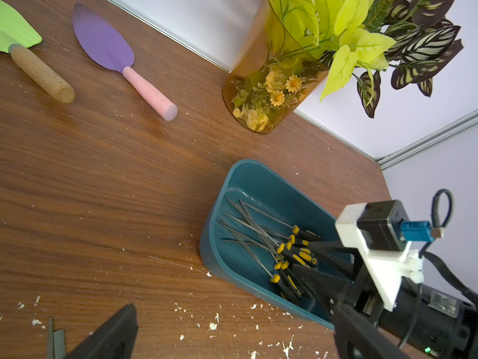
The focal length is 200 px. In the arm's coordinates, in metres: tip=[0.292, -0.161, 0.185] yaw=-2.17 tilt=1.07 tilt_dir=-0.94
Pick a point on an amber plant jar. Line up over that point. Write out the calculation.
Amber plant jar: pixel (277, 74)
Spot straight below the gripper: (152, 313)
Offset right in the picture ≈ 0.112 m
Offset up in the picture ≈ 0.324 m
Picture right, in the arm's axes = (cos(yaw), sin(yaw)) = (cos(-2.17), sin(-2.17)) = (-0.564, -0.826)
Picture up, in the arm's axes = (-sin(yaw), cos(yaw)) = (0.826, -0.564)
Move = offset right × picture right + offset up × picture up = 0.112 × (-0.564, -0.826) + 0.324 × (0.826, -0.564) = (0.204, -0.275) m
New position = tip + move = (0.292, -0.161) + (0.204, -0.275) = (0.496, -0.436) m
Distance to move = √(0.204² + (-0.275)²) = 0.342 m
Lined up before moving (within 0.02 m)? 0.342 ≥ 0.02, so no
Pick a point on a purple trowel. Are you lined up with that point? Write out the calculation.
Purple trowel: pixel (105, 46)
Spot straight below the gripper: (152, 313)
Offset right in the picture ≈ -0.136 m
Offset up in the picture ≈ 0.341 m
Picture right, in the arm's axes = (cos(yaw), sin(yaw)) = (cos(-2.17), sin(-2.17)) = (-0.564, -0.826)
Picture up, in the arm's axes = (-sin(yaw), cos(yaw)) = (0.826, -0.564)
Move = offset right × picture right + offset up × picture up = -0.136 × (-0.564, -0.826) + 0.341 × (0.826, -0.564) = (0.358, -0.080) m
New position = tip + move = (0.292, -0.161) + (0.358, -0.080) = (0.650, -0.241) m
Distance to move = √(0.358² + (-0.080)²) = 0.367 m
Lined up (within 0.02 m)? 0.367 ≥ 0.02, so no
